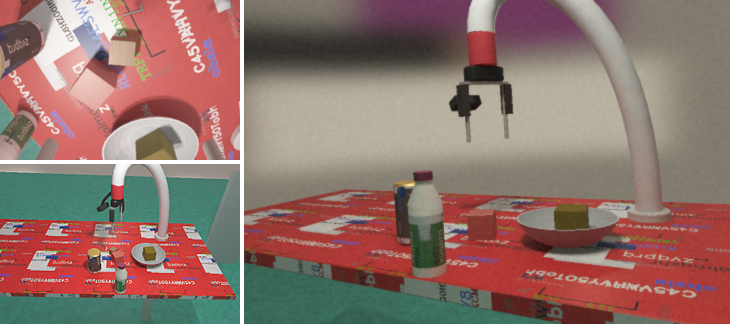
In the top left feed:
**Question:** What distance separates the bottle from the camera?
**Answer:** 23.8 cm.

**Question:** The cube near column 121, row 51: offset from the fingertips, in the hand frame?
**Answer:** 1.2 cm to the left, then 1.8 cm up, then 15.9 cm forward.

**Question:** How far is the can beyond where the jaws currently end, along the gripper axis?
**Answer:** 8.2 cm.

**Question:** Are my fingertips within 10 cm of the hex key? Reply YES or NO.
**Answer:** NO.

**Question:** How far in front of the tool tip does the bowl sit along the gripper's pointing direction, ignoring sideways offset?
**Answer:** 19.0 cm.

